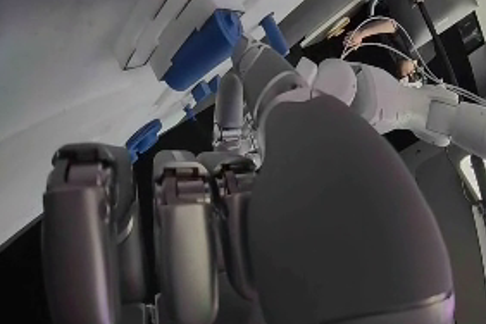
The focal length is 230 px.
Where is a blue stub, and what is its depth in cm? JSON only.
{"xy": [219, 33], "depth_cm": 13.3}
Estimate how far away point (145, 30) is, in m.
0.107
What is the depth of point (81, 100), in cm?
12.7
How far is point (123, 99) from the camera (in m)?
0.179
